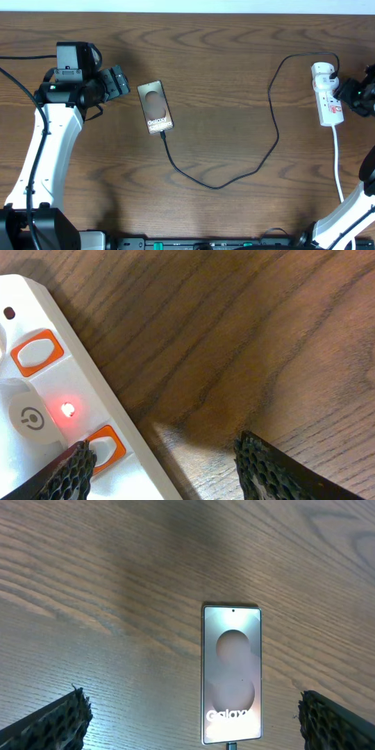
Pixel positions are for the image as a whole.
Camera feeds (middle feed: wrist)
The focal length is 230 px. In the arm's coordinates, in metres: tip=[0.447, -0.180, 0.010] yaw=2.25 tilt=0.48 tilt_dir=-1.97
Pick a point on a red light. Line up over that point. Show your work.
Red light: at (66, 409)
Where the gripper would land: (165, 439)
Gap right in the picture ~ -0.042 m
Gap up in the picture ~ 0.018 m
Picture right, in the arm's axes = (cos(yaw), sin(yaw)) = (cos(2.25), sin(2.25)) = (-0.628, 0.778)
Picture up, in the arm's axes = (-sin(yaw), cos(yaw)) = (-0.778, -0.628)
Move = gap right * picture right + gap up * picture up = -0.042 * (-0.628, 0.778) + 0.018 * (-0.778, -0.628) = (0.012, -0.044) m
New position = tip + move = (0.447, -0.180) + (0.012, -0.044) = (0.459, -0.224) m
Length of the move = sqrt(0.012**2 + (-0.044)**2) = 0.046 m
Lined up before the move (within 0.02 m)? 0.046 >= 0.02, so no
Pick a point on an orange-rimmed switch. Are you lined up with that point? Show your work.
Orange-rimmed switch: at (108, 444)
Where the gripper would land: (165, 439)
Gap right in the picture ~ -0.022 m
Gap up in the picture ~ 0.003 m
Picture right, in the arm's axes = (cos(yaw), sin(yaw)) = (cos(2.25), sin(2.25)) = (-0.628, 0.778)
Picture up, in the arm's axes = (-sin(yaw), cos(yaw)) = (-0.778, -0.628)
Move = gap right * picture right + gap up * picture up = -0.022 * (-0.628, 0.778) + 0.003 * (-0.778, -0.628) = (0.011, -0.019) m
New position = tip + move = (0.447, -0.180) + (0.011, -0.019) = (0.458, -0.199) m
Length of the move = sqrt(0.011**2 + (-0.019)**2) = 0.022 m
Lined up (within 0.02 m)? 0.022 >= 0.02, so no
